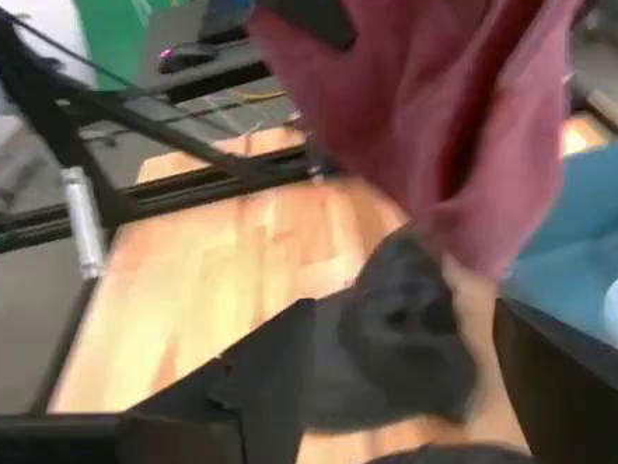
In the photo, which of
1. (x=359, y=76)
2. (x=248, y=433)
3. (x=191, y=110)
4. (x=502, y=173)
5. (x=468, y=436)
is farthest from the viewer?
(x=191, y=110)

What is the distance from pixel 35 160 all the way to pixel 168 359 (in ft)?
10.02

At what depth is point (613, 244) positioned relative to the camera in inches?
17.58

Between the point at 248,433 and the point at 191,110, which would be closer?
the point at 248,433

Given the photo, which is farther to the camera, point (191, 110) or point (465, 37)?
point (191, 110)

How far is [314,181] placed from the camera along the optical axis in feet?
2.26

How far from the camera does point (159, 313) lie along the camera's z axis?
22.47 inches

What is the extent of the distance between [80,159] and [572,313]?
64.1 centimetres

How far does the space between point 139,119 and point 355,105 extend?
18.99 inches

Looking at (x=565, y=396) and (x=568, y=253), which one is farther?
(x=568, y=253)

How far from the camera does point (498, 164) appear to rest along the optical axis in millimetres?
142

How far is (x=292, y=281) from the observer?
0.55 m

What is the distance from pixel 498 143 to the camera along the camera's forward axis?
0.14 m

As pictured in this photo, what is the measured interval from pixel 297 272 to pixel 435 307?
7.55 inches

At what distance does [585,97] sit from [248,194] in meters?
0.53

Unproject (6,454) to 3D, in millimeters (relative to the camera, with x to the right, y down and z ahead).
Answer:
(-23, 17, 38)

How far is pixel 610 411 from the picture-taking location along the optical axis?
5.8 cm

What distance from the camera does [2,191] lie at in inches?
112.34

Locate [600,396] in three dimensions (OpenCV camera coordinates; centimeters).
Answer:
(4.2, 2.4, 6.0)

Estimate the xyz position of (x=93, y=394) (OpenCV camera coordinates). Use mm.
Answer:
(-224, 171, 505)

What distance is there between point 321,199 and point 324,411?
13.14 inches

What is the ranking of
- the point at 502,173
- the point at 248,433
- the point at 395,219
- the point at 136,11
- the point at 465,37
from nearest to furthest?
1. the point at 248,433
2. the point at 502,173
3. the point at 465,37
4. the point at 395,219
5. the point at 136,11

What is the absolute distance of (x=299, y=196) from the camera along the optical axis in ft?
2.23
